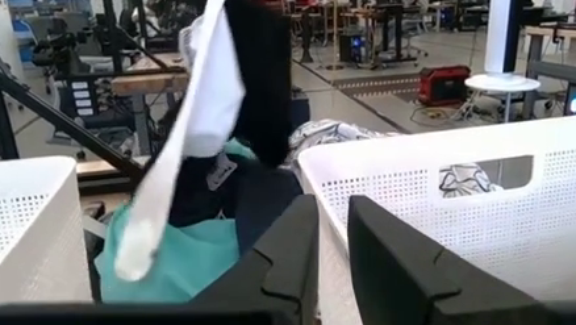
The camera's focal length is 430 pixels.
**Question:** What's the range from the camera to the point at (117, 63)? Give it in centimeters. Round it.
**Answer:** around 218 cm

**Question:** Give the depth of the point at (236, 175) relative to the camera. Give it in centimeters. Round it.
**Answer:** around 50 cm

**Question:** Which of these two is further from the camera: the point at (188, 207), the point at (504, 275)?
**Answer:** the point at (188, 207)

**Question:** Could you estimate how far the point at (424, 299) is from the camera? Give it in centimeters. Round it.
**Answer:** around 6 cm

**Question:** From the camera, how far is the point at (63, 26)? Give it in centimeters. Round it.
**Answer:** around 215 cm

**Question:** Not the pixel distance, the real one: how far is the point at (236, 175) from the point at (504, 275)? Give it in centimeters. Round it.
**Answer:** around 29 cm

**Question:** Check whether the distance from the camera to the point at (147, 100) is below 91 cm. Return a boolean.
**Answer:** false

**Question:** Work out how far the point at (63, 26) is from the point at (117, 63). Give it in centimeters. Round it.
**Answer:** around 32 cm

